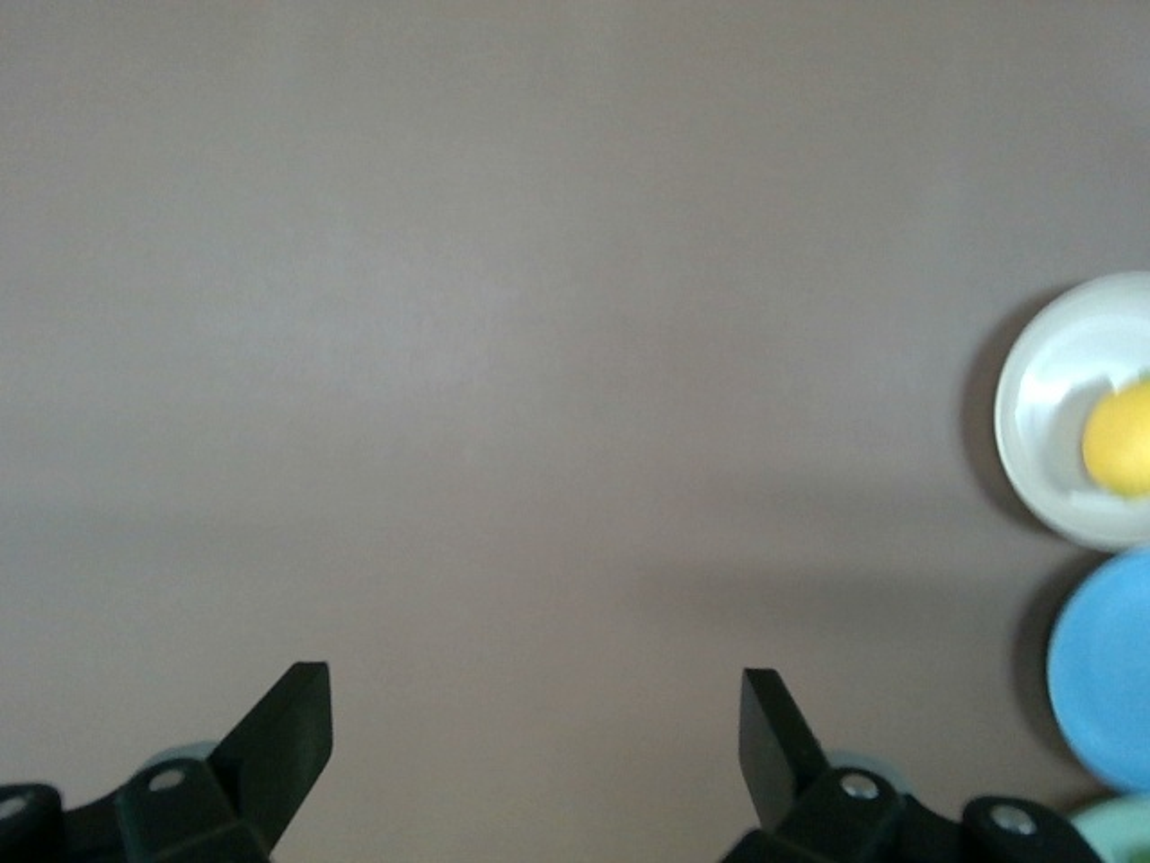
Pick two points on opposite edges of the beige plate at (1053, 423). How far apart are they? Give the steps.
Actual span: about 18.6 cm
Edges: (1071, 290), (1071, 540)
Apparent span = 540 - 290 = 250 px
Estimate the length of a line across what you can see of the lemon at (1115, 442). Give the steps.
Actual span: about 7.4 cm
Edges: (1115, 391), (1115, 493)
Apparent span = 493 - 391 = 102 px
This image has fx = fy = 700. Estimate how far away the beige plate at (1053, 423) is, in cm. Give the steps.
Distance from the camera = focal length * actual span / apparent span = 700 * 18.6 / 250 = 52.1 cm
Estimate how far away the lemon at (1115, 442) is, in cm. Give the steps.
Distance from the camera = focal length * actual span / apparent span = 700 * 7.4 / 102 = 50.8 cm
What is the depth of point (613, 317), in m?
0.537
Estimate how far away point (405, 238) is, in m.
0.540
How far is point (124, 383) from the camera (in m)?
0.557
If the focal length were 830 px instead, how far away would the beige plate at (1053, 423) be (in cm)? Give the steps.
Distance from the camera = focal length * actual span / apparent span = 830 * 18.6 / 250 = 61.8 cm
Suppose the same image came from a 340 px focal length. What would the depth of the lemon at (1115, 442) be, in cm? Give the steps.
Distance from the camera = focal length * actual span / apparent span = 340 * 7.4 / 102 = 24.7 cm
